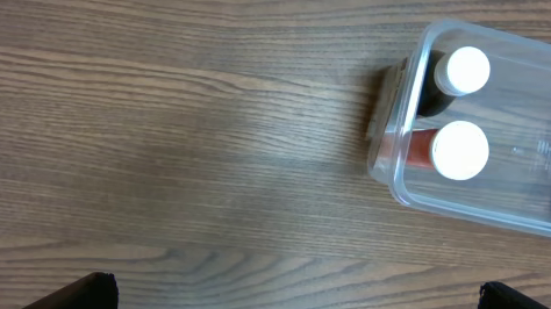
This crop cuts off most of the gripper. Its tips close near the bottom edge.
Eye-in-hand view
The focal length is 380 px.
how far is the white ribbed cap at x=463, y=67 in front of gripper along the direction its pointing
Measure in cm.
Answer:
17.0 cm
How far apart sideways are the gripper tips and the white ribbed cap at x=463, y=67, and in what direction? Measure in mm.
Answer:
right 107 mm
